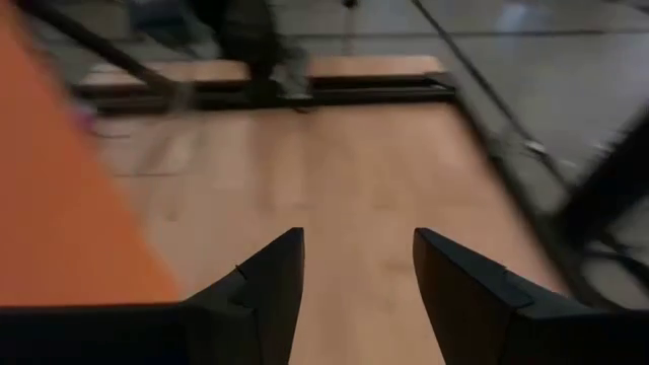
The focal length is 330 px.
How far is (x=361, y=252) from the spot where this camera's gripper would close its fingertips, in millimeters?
314

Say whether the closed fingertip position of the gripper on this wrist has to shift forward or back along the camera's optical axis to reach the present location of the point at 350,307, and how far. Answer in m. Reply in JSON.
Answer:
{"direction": "forward", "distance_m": 0.258}

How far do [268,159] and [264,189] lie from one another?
2.40 inches

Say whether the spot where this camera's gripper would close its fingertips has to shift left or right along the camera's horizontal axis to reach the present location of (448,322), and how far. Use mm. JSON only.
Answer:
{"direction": "right", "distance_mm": 19}

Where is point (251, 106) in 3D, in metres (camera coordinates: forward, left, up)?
(0.607, 0.139, 0.142)

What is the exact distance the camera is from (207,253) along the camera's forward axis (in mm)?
407

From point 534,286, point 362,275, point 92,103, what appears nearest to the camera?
point 534,286

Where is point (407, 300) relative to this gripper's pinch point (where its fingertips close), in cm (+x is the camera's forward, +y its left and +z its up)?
(26.6, -8.0, -11.5)

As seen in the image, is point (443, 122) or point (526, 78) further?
point (526, 78)

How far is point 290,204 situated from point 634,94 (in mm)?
2711

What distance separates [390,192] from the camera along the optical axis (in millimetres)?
483

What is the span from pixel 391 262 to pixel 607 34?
3.50 m

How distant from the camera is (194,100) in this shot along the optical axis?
0.59 metres

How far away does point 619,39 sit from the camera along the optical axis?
2676mm

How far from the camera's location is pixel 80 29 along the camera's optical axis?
48.9cm

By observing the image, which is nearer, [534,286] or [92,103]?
[534,286]

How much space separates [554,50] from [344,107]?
8.909 feet

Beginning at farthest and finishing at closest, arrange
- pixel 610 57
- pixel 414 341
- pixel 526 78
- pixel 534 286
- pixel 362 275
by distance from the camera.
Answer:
pixel 610 57 → pixel 526 78 → pixel 362 275 → pixel 414 341 → pixel 534 286

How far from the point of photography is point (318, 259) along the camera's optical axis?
16.02 inches

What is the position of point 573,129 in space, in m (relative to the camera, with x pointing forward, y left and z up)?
(1.872, -1.414, 0.316)

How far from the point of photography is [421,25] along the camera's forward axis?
2753 mm

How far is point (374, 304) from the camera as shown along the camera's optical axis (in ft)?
1.22

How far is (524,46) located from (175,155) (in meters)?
2.91

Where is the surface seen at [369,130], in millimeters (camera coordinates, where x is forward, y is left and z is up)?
(575, -73, 94)

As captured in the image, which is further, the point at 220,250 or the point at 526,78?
the point at 526,78

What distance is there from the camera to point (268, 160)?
51.8cm

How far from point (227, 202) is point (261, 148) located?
11.7 centimetres
